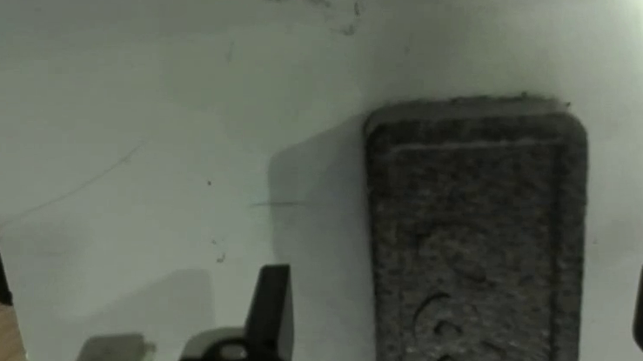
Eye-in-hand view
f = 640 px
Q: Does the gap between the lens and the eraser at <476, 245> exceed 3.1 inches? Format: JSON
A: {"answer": true}
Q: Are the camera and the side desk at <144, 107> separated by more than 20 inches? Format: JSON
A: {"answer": false}
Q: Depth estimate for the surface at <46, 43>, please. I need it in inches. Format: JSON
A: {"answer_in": 7.2}
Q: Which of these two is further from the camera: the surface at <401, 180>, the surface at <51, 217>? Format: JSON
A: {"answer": "surface at <51, 217>"}
